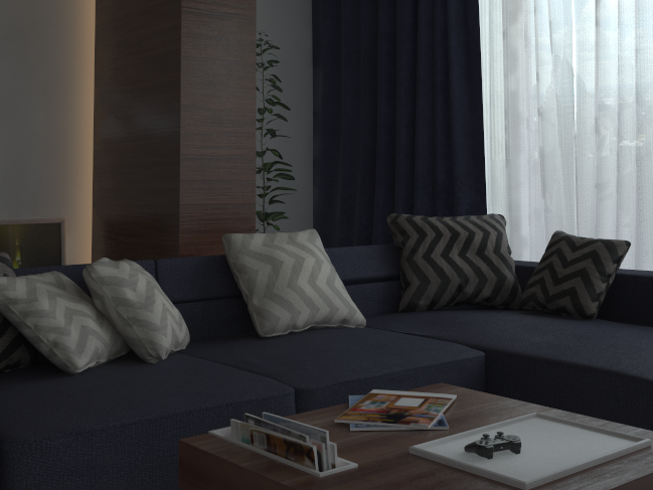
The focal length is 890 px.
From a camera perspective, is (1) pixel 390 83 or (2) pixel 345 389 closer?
(2) pixel 345 389

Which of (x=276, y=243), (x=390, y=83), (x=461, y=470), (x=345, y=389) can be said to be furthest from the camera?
(x=390, y=83)

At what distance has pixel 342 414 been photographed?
2.13 metres

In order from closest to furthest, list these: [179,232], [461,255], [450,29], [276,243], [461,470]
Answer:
[461,470]
[276,243]
[461,255]
[179,232]
[450,29]

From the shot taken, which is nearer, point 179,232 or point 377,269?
point 377,269

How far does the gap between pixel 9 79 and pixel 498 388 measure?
3.41 metres

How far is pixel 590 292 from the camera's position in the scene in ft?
12.0

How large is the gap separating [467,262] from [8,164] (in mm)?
2737

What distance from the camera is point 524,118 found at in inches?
194

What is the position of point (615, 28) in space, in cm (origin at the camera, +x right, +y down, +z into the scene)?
(149, -111, 442)

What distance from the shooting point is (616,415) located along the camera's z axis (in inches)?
111

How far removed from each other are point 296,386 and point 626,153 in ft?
8.15

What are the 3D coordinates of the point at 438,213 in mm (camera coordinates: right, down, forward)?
(673, -187, 5353)

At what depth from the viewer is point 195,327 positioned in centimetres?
347

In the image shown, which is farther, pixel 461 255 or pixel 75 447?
pixel 461 255

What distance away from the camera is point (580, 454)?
71.5 inches

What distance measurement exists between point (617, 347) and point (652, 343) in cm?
15

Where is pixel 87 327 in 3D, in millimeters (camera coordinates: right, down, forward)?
(-736, 248, 2851)

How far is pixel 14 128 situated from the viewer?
5147 millimetres

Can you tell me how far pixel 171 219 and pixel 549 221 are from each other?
2.00 meters

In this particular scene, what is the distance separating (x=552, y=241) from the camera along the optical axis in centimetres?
395

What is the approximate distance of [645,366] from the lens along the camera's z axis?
2.82 m

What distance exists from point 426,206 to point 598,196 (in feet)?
4.03
